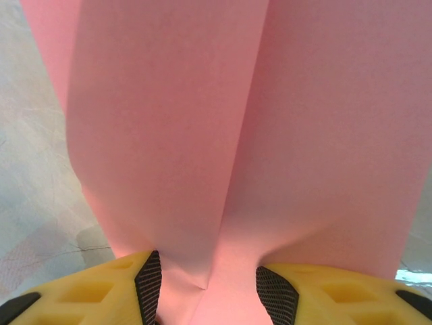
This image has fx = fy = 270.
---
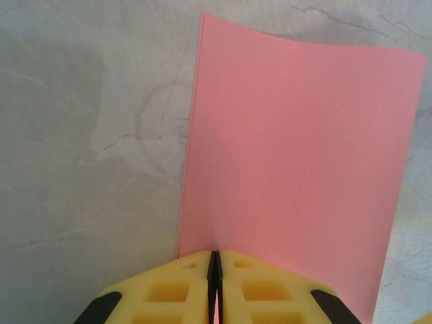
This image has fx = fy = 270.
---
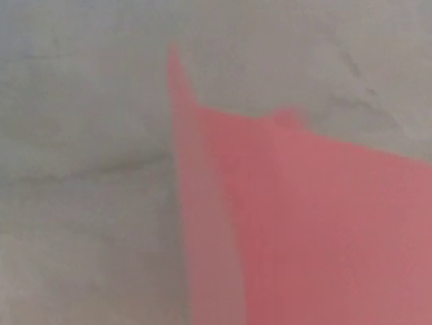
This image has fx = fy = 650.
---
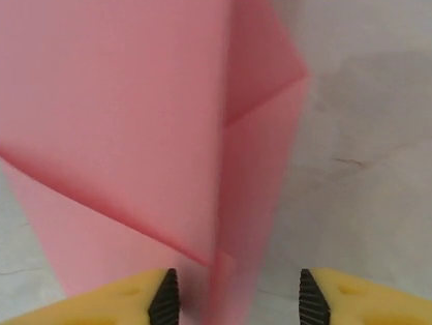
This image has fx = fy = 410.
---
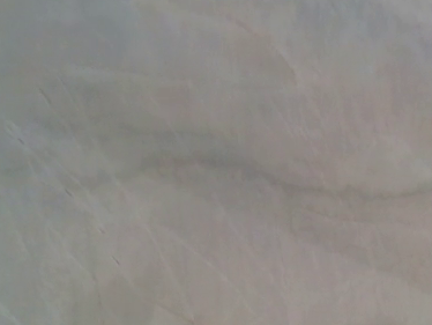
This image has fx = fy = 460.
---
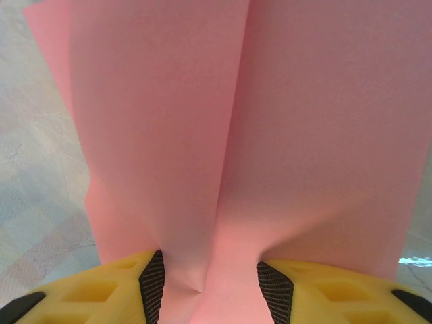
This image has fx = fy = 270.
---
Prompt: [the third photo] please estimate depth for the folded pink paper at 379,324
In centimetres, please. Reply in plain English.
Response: 21.7 centimeters or so.

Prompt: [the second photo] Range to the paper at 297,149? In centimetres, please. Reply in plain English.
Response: It's roughly 10.1 centimeters from the lens.

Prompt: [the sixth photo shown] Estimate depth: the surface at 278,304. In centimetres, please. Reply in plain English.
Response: About 7.8 centimeters.

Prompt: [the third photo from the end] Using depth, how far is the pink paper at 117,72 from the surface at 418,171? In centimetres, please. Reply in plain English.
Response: About 8.5 centimeters, straight-line.

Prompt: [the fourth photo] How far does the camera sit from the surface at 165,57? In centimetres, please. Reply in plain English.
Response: I'd estimate 11.2 centimeters.

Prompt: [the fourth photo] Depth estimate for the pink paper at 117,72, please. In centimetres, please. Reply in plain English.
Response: The camera is 11.8 centimeters from the pink paper at 117,72.

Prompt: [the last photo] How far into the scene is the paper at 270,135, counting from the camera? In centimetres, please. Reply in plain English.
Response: It's about 6.0 centimeters away.

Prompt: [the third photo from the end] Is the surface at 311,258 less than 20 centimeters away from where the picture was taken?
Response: yes

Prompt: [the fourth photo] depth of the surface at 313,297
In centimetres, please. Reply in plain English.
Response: 8.5 centimeters.

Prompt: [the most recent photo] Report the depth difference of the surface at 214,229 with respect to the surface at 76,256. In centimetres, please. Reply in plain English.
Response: Roughly -4.1 centimeters.

